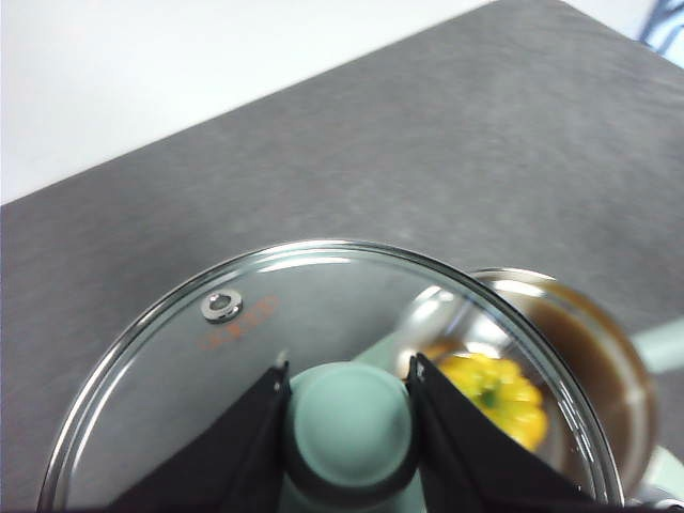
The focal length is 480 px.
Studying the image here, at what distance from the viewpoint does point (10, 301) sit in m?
0.443

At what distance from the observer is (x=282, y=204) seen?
53.1 cm

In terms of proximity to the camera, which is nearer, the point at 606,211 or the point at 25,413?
the point at 25,413

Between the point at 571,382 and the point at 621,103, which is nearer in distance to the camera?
the point at 571,382

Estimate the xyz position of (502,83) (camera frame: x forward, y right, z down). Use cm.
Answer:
(68.1, 21.3, -24.2)

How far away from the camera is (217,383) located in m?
0.147

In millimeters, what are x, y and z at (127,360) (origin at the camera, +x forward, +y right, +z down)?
(150, -68, 32)

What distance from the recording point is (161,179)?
0.541 m

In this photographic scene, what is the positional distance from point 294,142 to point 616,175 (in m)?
0.390

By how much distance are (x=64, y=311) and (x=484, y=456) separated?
45.9 centimetres

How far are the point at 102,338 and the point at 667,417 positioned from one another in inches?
19.56

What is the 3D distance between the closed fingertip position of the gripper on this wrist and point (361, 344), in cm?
3.9

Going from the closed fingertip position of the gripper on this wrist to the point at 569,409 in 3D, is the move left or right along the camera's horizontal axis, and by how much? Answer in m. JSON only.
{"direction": "right", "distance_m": 0.067}

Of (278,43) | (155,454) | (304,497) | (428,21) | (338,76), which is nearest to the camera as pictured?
(304,497)

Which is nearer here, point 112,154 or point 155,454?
point 155,454

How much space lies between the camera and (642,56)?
2.440 feet

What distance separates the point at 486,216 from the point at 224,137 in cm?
32.3

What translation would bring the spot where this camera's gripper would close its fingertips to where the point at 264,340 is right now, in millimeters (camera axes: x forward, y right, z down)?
(32, -28, -3)

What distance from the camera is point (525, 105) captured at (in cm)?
65.7

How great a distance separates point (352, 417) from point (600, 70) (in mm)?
775

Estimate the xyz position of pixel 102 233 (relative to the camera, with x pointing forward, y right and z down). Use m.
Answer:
(0.493, -0.250, -0.024)

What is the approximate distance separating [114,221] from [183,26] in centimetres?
21.3

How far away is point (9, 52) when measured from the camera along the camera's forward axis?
416 millimetres

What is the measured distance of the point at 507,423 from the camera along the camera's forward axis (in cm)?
15.6

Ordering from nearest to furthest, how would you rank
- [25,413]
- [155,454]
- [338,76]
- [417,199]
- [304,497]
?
[304,497] → [155,454] → [25,413] → [417,199] → [338,76]

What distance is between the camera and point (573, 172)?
1.927 ft

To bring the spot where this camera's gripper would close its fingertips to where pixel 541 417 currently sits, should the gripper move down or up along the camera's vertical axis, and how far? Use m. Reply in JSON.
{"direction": "down", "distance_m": 0.021}
